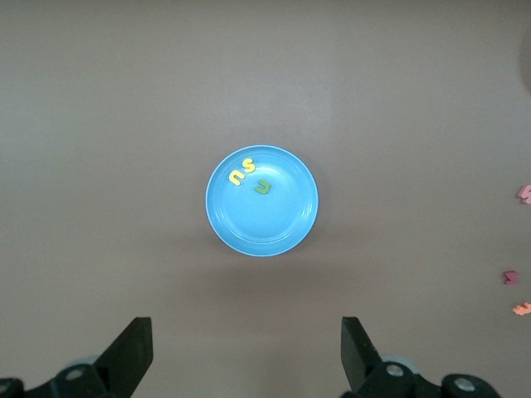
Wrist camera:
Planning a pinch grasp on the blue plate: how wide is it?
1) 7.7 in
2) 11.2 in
1
